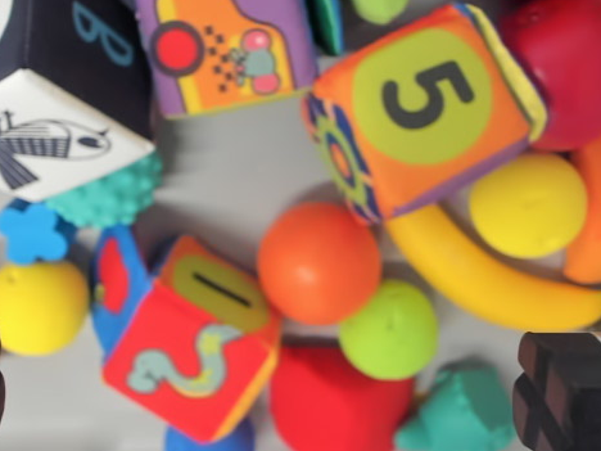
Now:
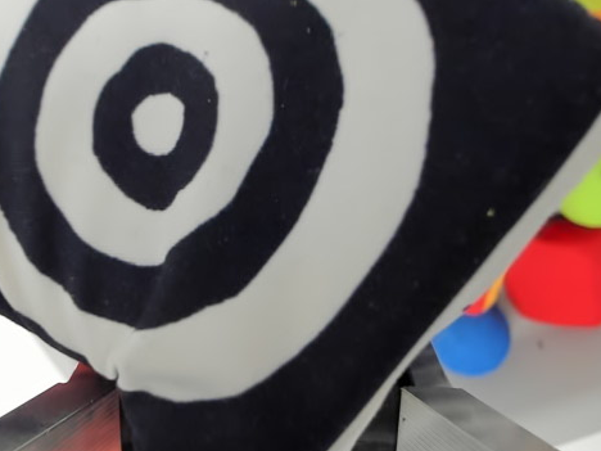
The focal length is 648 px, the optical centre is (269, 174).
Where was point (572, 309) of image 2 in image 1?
out of view
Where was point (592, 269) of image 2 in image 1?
[353, 421]
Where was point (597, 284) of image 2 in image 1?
[354, 438]
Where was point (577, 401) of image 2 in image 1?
out of view
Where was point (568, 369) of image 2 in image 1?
out of view
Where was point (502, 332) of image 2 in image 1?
out of view
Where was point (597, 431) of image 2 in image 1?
out of view
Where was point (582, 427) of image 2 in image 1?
out of view
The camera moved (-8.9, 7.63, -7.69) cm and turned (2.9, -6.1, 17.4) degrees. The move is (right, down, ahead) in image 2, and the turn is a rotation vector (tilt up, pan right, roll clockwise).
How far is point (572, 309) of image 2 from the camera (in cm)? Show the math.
Match in image 1: out of view, so can't triangulate
Estimated depth ~ 48.2 cm
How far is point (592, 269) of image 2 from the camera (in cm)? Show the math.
Match in image 1: (353, 421)
Lens distortion: small
Corrected for the turn = (353, 421) rotated by (-2.9, 6.1, -17.4) degrees = (505, 417)
Parallax in y = 417 - 269 = 148 px
Pixels from centre = 417 - 174 = 243 px
Depth = (focal length * move down - pixels from centre * move ahead) / parallax = (648 * 7.63 - 243 * (-7.69)) / 148 = (4944.24 - (-1868.67)) / 148 = 6812.91 / 148 = 46.0 cm
